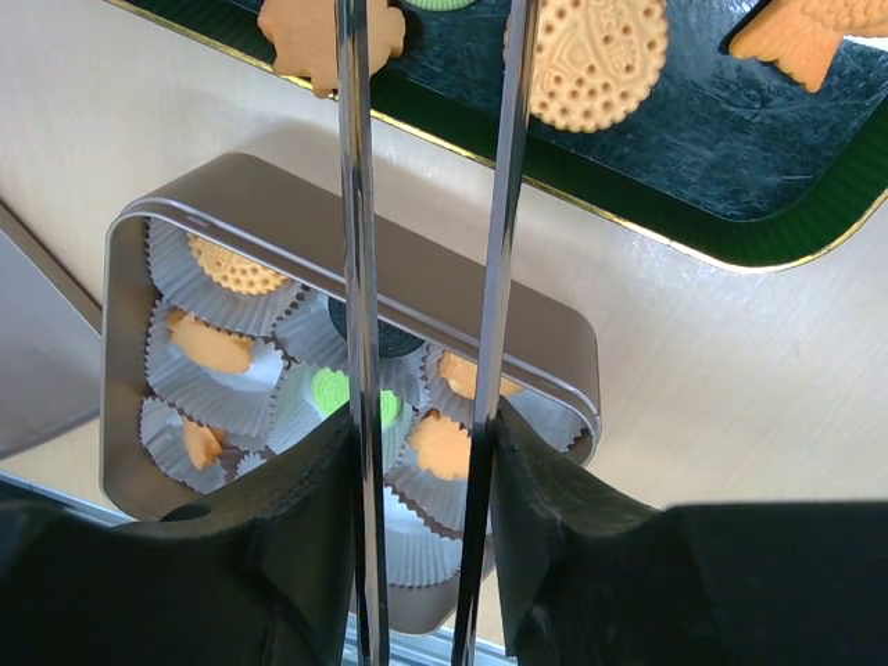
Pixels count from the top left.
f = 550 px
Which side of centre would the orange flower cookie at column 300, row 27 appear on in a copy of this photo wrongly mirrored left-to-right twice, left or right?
left
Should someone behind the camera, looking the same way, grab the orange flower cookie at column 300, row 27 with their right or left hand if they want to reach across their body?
right
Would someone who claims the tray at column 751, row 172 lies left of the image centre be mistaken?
yes
